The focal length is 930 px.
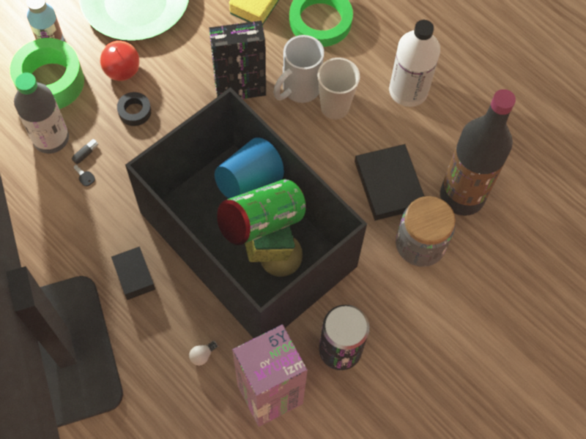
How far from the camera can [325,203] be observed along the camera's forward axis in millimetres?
1379

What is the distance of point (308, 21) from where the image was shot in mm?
1657

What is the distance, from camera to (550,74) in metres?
1.62

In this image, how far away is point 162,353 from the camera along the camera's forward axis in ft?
4.61

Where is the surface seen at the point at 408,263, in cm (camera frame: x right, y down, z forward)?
(18.3, 7.0, 147.2)

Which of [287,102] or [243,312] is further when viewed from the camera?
[287,102]

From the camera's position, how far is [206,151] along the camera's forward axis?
4.892 feet

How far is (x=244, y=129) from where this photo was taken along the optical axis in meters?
1.46

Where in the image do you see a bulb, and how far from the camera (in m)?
[202, 353], 1.378 m

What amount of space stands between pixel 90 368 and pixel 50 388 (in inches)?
2.54

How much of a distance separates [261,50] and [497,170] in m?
0.41

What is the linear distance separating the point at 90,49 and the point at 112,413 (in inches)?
25.37

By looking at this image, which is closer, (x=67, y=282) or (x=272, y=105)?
(x=67, y=282)

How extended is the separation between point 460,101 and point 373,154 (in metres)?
0.20

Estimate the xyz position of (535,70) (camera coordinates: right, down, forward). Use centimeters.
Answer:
(42.4, -26.1, 162.4)

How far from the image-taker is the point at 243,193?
1.37 meters

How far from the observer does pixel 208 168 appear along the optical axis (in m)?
1.53

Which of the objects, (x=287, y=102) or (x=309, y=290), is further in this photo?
(x=287, y=102)
